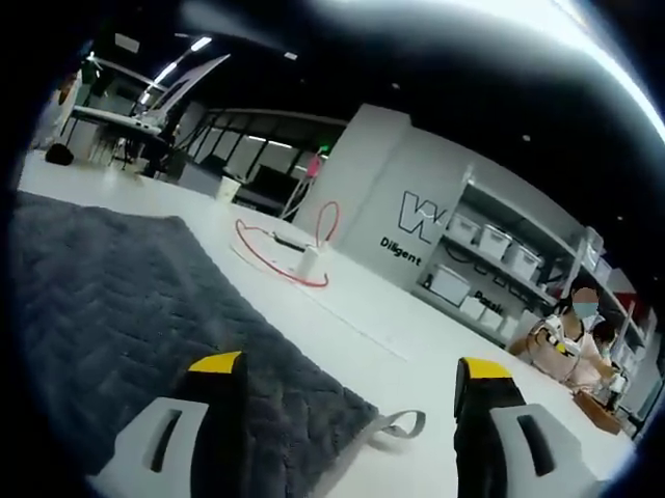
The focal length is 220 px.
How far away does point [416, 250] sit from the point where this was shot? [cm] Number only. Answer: 243.6
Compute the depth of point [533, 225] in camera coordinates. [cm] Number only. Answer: 152.0
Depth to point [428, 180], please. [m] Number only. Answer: 2.413
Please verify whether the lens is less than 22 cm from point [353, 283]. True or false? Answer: false
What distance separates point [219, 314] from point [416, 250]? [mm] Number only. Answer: 2470
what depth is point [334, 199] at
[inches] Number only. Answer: 102.6
